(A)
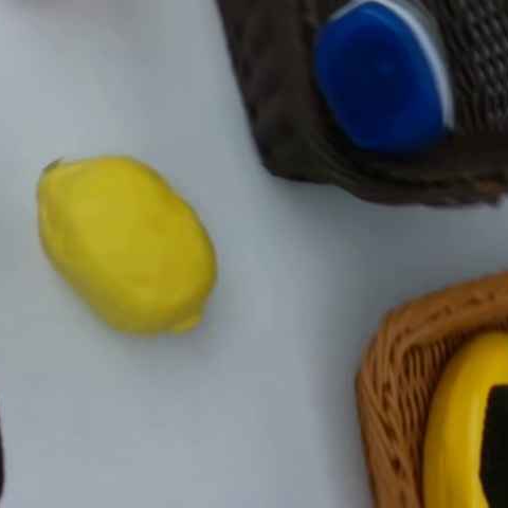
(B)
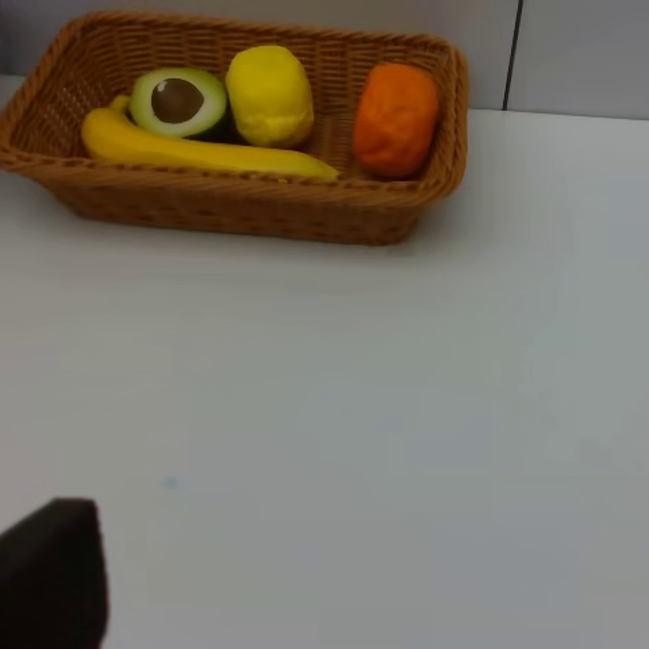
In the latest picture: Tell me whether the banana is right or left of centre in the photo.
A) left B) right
A) left
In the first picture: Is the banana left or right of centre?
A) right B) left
A) right
